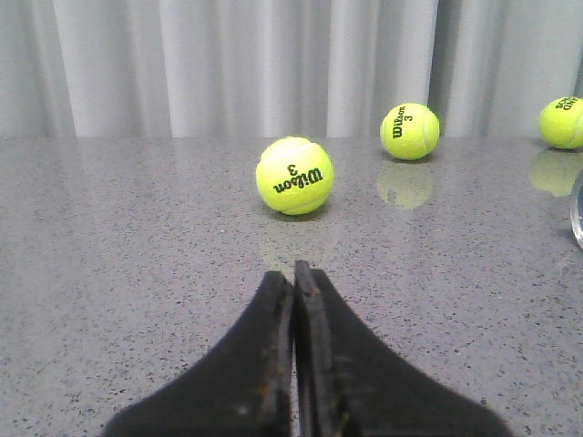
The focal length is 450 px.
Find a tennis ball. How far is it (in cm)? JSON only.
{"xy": [294, 172], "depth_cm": 36.2}
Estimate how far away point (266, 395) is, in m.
0.06
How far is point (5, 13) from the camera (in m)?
0.62
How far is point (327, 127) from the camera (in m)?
0.67
